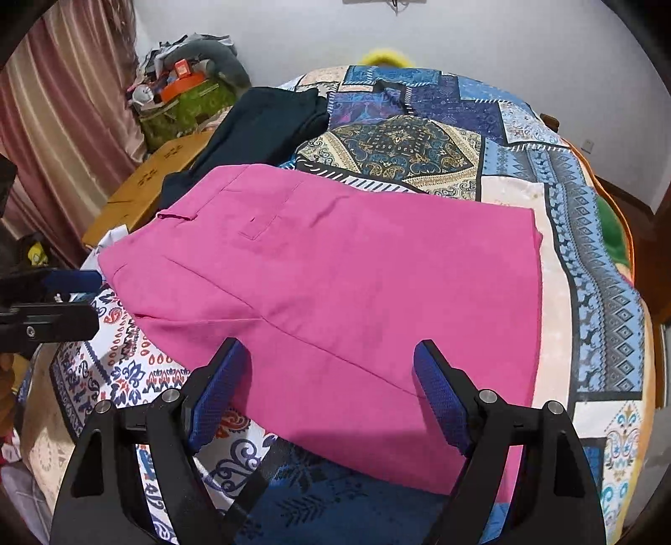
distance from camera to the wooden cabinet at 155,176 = 60.5 centimeters
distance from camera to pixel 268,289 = 14.2 centimeters
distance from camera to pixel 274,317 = 13.0 centimeters
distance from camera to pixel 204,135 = 70.2 centimeters
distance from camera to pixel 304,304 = 14.1 centimeters
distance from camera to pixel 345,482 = 8.5 centimeters
